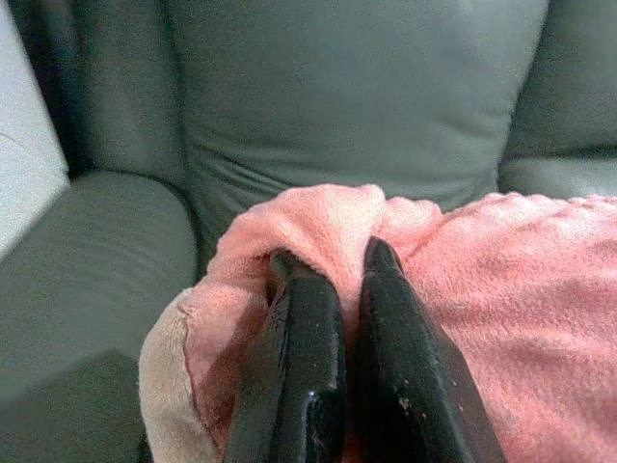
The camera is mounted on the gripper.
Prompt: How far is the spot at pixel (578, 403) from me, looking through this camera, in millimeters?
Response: Its depth is about 73 mm.

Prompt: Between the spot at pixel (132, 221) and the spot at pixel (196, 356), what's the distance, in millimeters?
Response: Somewhere around 533 mm.

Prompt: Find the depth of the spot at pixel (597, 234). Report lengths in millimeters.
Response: 113 mm from the camera.

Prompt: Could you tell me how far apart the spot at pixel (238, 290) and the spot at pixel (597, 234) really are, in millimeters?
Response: Somewhere around 103 mm.

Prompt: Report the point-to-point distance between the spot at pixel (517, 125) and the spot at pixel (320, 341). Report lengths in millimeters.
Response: 749 mm or so.

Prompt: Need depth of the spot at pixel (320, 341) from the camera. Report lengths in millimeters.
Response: Close to 63 mm.

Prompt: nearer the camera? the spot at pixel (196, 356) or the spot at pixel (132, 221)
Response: The spot at pixel (196, 356), I think.

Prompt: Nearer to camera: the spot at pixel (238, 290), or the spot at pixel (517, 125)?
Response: The spot at pixel (238, 290) is in front.

